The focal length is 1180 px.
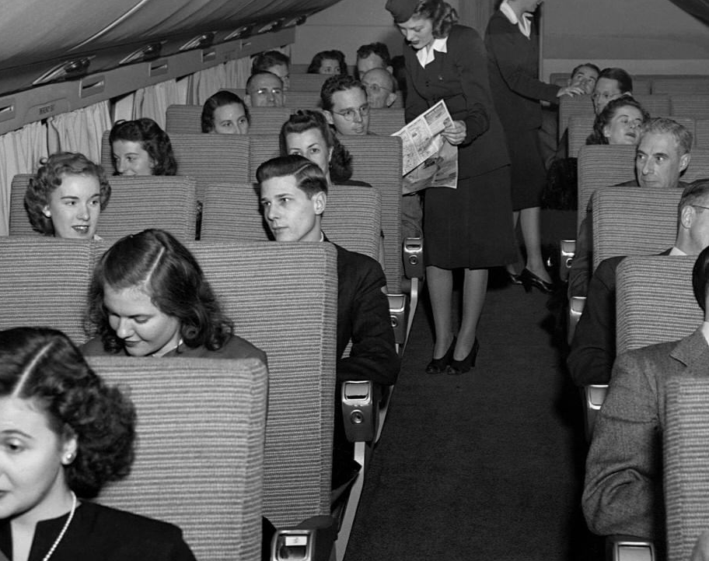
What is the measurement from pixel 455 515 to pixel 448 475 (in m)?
0.35

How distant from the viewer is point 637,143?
4.99 metres

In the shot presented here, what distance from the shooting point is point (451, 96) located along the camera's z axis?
558cm

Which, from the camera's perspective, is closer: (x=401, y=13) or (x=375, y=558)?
(x=375, y=558)

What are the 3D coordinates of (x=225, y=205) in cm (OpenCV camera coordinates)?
(-49, -29, 458)

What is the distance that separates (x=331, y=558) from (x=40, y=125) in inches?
153

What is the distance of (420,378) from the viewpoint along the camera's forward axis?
5742mm

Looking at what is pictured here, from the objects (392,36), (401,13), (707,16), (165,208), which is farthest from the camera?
(392,36)

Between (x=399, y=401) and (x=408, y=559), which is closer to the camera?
(x=408, y=559)

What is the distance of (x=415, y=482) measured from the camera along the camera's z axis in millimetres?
4590

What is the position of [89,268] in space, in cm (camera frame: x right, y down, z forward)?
(-77, -4, 352)

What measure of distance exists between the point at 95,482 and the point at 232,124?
4174 mm

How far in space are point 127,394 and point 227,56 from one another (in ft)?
26.1

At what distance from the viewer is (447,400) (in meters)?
5.46

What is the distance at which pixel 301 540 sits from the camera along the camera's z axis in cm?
259

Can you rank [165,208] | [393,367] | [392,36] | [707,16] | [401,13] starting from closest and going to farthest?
[393,367]
[165,208]
[401,13]
[707,16]
[392,36]

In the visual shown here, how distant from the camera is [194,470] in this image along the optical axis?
2232 millimetres

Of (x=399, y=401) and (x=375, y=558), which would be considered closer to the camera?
(x=375, y=558)

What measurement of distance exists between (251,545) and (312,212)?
177 centimetres

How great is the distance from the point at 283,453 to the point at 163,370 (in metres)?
0.85

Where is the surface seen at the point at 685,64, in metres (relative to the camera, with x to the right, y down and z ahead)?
(3.27, -2.14, 11.46)

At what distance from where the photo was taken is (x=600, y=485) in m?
2.71

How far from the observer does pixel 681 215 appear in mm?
3659
